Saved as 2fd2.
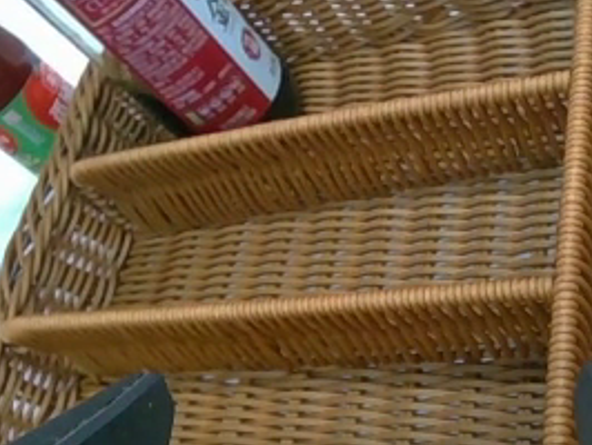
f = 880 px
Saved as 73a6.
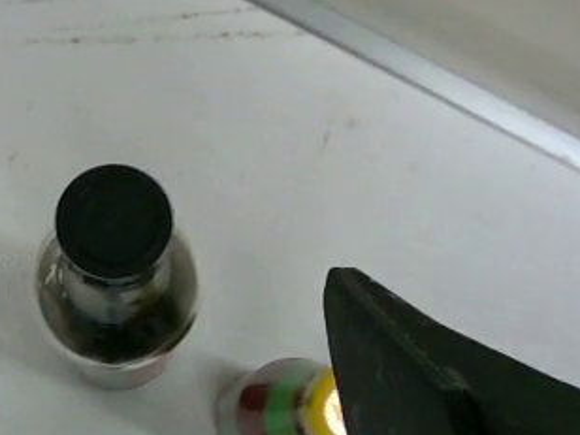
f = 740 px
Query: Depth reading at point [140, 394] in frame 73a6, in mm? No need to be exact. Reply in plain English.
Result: The scene depth at point [140, 394] in frame 73a6 is 413 millimetres.
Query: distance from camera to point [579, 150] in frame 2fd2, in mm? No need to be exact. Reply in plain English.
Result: Relative to the camera, point [579, 150] in frame 2fd2 sits at a depth of 282 millimetres.
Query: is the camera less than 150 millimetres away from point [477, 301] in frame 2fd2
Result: No
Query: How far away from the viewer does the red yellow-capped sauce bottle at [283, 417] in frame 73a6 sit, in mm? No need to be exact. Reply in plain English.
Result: The z-distance from the camera to the red yellow-capped sauce bottle at [283, 417] in frame 73a6 is 276 millimetres.
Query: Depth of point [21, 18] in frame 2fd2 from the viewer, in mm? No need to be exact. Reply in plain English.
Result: Along the camera's viewing axis, point [21, 18] in frame 2fd2 is 707 millimetres out.
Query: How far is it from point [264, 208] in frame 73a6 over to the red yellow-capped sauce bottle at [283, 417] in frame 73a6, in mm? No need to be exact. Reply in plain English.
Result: A string stretched from point [264, 208] in frame 73a6 to the red yellow-capped sauce bottle at [283, 417] in frame 73a6 would measure 201 millimetres.
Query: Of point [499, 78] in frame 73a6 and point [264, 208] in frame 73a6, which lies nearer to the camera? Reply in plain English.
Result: Between point [499, 78] in frame 73a6 and point [264, 208] in frame 73a6, the one closer to the camera is point [264, 208] in frame 73a6.
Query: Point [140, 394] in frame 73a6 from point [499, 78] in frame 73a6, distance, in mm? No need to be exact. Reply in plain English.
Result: As the crow flies, point [140, 394] in frame 73a6 to point [499, 78] in frame 73a6 is 324 millimetres.
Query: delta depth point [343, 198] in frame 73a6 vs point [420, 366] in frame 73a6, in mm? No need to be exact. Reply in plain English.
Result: The additional distance from the camera to point [343, 198] in frame 73a6, beyond point [420, 366] in frame 73a6, is 379 millimetres.
